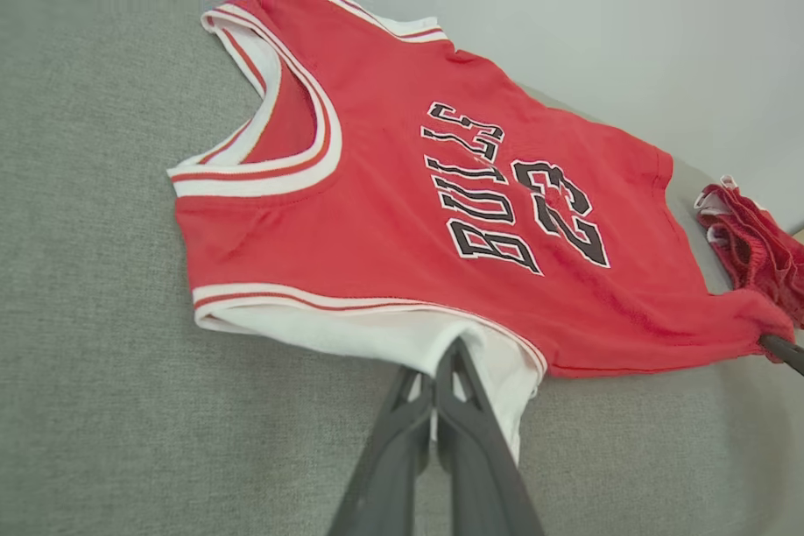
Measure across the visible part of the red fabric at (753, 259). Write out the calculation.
True size ≈ 6.9 cm
Opposite edges: (733, 282), (781, 229)
Size in pixels = √((781 − 733)² + (282 − 229)²) = 72 px
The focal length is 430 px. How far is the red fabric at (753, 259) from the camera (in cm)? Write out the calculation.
Distance from the camera = focal length × true size ÷ size in pixels = 430 × 6.9 ÷ 72 = 41.2 cm
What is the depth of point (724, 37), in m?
0.642
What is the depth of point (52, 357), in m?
0.143
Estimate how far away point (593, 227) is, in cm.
33.2
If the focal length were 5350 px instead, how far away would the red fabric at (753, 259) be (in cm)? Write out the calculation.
Distance from the camera = focal length × true size ÷ size in pixels = 5350 × 6.9 ÷ 72 = 512.7 cm
